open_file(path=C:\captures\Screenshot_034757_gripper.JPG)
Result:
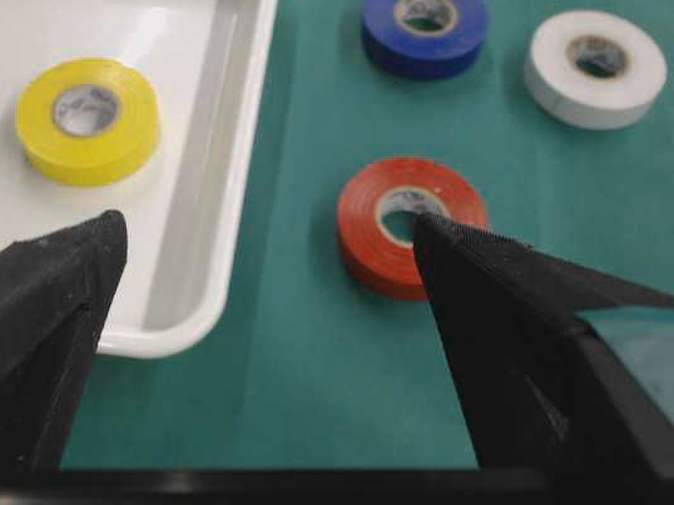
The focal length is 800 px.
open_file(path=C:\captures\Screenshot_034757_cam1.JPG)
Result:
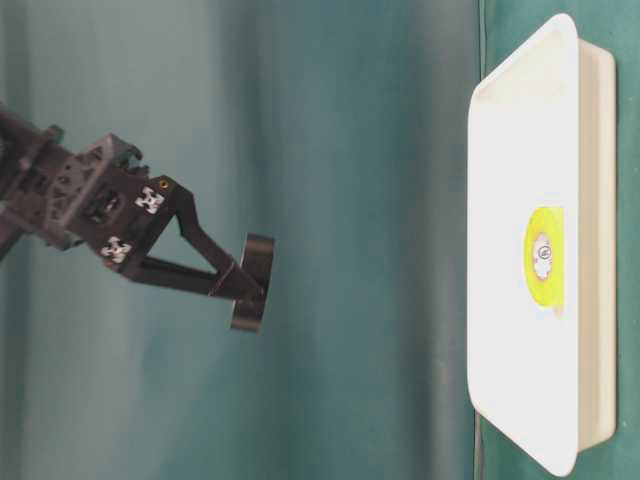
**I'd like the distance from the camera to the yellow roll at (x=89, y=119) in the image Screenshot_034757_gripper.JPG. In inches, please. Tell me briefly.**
17.3 in.

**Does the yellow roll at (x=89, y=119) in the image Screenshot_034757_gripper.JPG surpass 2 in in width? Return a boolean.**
True

